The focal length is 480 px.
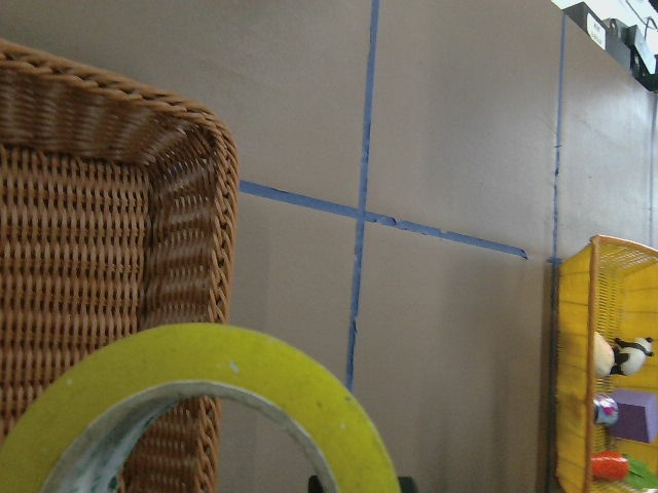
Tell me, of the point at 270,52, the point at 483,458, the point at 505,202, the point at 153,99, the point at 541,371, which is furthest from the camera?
the point at 541,371

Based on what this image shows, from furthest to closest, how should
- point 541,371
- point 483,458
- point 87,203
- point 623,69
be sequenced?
1. point 623,69
2. point 541,371
3. point 483,458
4. point 87,203

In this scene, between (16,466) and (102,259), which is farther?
(102,259)

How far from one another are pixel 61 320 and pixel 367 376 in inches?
11.22

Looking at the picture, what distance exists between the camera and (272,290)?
41.3cm

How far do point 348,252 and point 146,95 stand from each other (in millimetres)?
242

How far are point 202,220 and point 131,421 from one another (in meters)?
0.212

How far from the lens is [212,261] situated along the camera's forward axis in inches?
12.04

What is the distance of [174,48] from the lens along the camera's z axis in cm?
36.2

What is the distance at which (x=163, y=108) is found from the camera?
288mm

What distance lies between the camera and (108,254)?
318mm

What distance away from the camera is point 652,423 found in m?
0.761

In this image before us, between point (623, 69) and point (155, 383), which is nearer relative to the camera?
point (155, 383)

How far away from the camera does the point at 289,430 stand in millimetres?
113

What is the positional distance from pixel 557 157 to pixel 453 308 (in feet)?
1.113

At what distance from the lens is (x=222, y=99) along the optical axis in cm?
38.6

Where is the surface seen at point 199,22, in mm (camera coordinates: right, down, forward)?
(-102, -179, 376)

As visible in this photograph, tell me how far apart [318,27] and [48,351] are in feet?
1.159

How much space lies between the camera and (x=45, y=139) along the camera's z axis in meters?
0.290

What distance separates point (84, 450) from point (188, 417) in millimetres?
200

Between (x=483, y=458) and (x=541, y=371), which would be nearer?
(x=483, y=458)

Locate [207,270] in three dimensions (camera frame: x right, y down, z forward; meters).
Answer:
(-0.079, 0.014, 0.310)

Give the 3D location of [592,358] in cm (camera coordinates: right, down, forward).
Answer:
(36.1, 15.0, 65.4)
